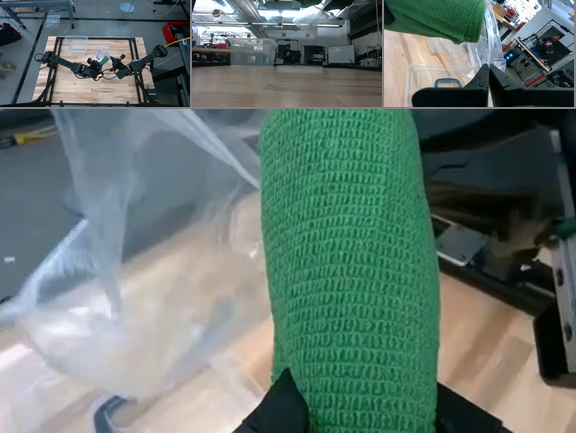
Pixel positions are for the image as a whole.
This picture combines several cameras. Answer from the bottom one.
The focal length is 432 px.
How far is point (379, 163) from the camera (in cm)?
9.2
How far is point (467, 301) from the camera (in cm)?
49.5
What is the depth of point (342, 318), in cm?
8.3
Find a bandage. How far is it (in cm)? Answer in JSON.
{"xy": [349, 286], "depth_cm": 8.4}
